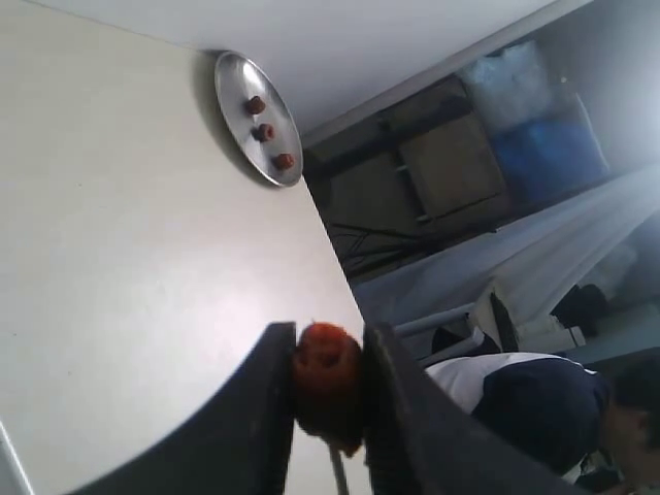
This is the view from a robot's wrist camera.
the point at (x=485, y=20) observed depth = 1119 mm
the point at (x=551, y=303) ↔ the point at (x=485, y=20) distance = 1399 mm
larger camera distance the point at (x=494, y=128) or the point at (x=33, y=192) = The point at (x=494, y=128)
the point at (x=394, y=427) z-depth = 83 mm
